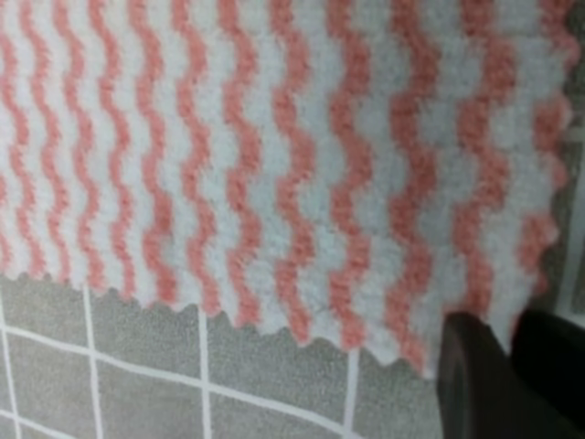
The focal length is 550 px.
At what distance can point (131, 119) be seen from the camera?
15.8cm

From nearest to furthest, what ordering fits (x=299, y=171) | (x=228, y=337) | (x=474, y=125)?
(x=474, y=125) → (x=299, y=171) → (x=228, y=337)

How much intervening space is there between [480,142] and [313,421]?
8.6 centimetres

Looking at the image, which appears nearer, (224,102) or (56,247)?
(224,102)

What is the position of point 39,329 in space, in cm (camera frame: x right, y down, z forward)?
(-8.8, 3.4, 20.4)

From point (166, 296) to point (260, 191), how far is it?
0.048m

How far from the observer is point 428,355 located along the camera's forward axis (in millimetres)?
130

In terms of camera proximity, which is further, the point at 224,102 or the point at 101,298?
the point at 101,298

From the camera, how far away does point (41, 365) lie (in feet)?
0.684

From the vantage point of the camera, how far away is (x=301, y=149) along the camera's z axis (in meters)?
0.135

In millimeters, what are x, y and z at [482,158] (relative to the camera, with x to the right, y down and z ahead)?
(41, -16, 116)

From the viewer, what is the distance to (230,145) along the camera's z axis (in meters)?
0.144

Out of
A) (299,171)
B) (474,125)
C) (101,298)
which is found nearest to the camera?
(474,125)

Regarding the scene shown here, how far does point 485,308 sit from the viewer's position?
11.9 centimetres

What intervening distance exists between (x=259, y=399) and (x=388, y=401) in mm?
39

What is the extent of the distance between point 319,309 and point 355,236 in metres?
0.022

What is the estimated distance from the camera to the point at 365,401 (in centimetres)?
14.4

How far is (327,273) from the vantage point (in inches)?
5.43

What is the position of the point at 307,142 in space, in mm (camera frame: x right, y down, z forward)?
(6, -22, 133)

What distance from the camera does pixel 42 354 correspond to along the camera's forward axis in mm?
207

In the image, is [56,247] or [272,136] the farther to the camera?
[56,247]

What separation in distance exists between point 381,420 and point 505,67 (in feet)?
0.291

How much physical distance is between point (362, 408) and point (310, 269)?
3.9 cm
